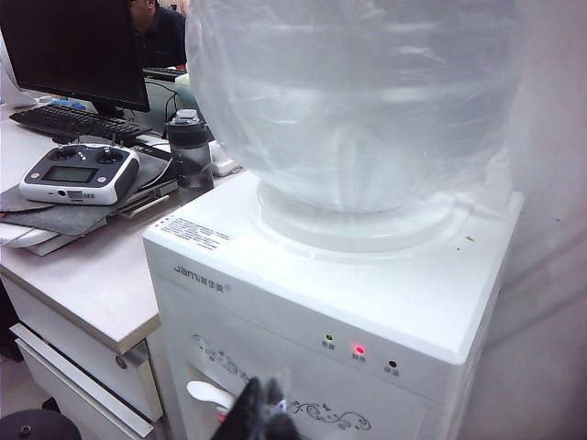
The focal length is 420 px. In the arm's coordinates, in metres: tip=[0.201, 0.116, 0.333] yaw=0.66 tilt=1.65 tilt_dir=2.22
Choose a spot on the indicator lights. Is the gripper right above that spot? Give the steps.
Indicator lights: at (358, 350)
Going straight down, the gripper lands: below the image
Error right in the image: about 0.041 m
Error up in the image: about 0.153 m
Image right, in the arm's axes = (cos(yaw), sin(yaw)) = (cos(0.66), sin(0.66)) = (0.790, 0.613)
Image up, in the arm's axes = (-sin(yaw), cos(yaw)) = (-0.613, 0.790)
Move = error right * image right + error up * image up = 0.041 * (0.790, 0.613) + 0.153 * (-0.613, 0.790) = (-0.061, 0.146) m
Goal = tip + move = (0.201, 0.116) + (-0.061, 0.146) = (0.140, 0.262) m
Distance to move = sqrt((-0.061)^2 + 0.146^2) = 0.158 m
Lined up (within 0.02 m)? 0.158 >= 0.02, so no
